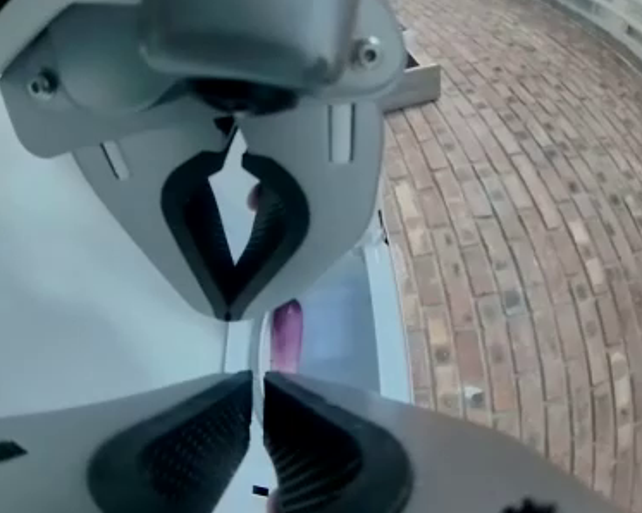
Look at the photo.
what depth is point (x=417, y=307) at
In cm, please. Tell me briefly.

Relative to the camera, point (x=417, y=307) sits at a depth of 57.0 cm.

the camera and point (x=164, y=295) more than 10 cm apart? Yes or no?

Yes

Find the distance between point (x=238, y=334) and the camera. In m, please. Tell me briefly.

The range from the camera to point (x=238, y=334) is 0.338 m.

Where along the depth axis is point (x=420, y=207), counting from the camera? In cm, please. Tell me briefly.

From the viewpoint of this photo, point (x=420, y=207) is 66.1 cm away.

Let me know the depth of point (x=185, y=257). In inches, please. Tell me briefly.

The distance from the camera to point (x=185, y=257) is 3.9 in.

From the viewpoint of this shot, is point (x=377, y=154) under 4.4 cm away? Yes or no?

No

